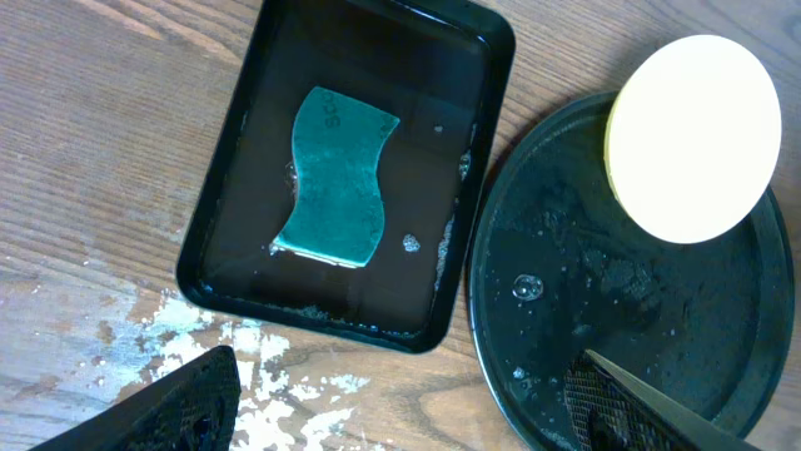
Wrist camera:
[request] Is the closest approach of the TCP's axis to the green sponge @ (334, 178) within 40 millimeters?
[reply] nope
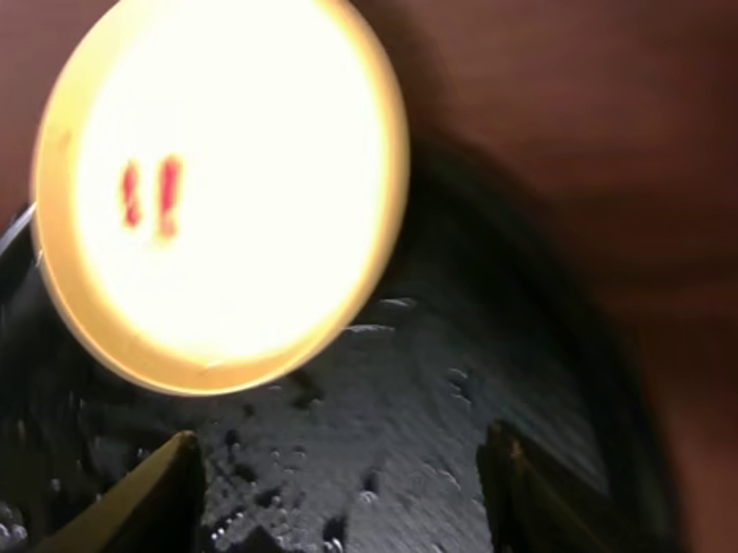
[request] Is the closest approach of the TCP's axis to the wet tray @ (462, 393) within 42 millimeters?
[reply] nope
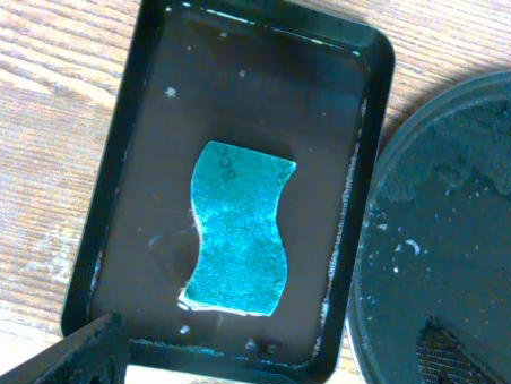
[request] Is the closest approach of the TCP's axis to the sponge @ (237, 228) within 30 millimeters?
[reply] nope
